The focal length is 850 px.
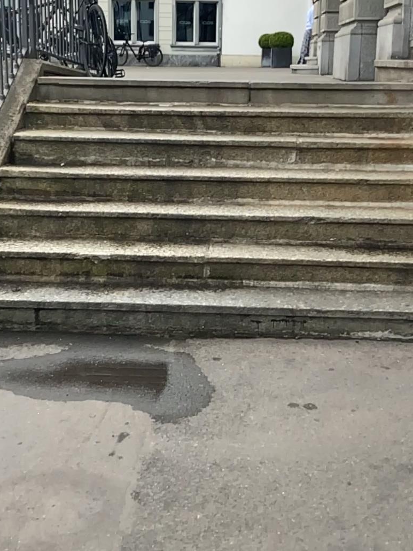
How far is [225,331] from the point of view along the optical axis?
4272 millimetres

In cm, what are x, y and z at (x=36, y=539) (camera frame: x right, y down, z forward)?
(-49, 76, 250)

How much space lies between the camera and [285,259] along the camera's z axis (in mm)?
4576

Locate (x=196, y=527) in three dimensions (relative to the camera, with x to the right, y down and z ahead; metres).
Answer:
(-0.03, 0.75, 2.57)

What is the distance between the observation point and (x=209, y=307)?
14.0 ft

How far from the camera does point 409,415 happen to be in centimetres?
336

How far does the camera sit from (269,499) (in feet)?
8.96

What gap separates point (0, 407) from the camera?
3377mm

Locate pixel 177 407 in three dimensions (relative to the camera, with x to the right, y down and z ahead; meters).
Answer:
(-0.11, 0.52, 3.37)

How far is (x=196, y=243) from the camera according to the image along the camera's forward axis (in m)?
4.83

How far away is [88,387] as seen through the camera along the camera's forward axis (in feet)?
11.8

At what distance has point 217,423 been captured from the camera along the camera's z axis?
3.27m
